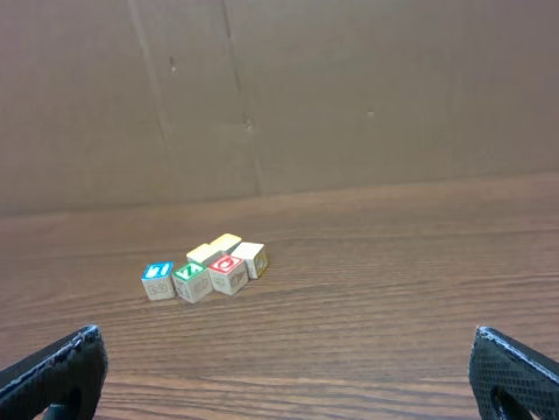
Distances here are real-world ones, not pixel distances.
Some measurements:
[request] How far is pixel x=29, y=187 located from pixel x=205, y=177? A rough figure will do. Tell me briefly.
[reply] roughly 373 mm
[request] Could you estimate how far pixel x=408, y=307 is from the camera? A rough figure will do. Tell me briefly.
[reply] That's 356 mm.
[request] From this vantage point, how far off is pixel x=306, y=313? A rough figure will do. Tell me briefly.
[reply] Depth: 372 mm.
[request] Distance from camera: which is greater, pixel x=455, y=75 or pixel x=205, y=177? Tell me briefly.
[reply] Pixel x=205, y=177 is deeper.
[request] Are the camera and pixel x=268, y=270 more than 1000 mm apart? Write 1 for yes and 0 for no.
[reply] 0
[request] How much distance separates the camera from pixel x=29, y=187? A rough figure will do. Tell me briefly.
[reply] 746 mm.
